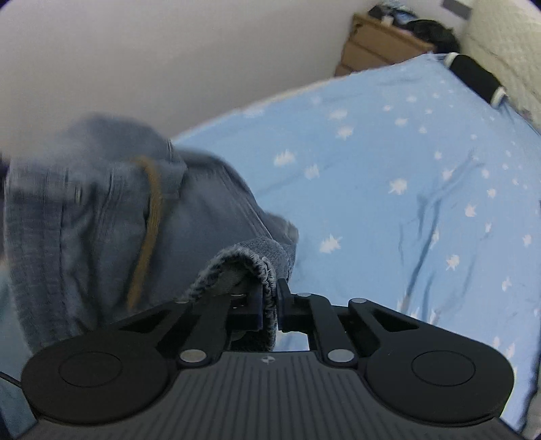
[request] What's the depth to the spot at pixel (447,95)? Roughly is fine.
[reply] approx. 54 cm
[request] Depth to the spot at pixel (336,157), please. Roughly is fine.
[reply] approx. 38 cm
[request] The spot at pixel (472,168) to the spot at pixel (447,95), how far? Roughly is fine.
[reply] approx. 33 cm
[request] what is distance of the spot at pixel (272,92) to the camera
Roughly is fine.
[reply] approx. 101 cm
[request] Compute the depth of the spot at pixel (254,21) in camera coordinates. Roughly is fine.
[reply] approx. 67 cm
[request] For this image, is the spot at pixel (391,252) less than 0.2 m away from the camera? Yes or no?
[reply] no
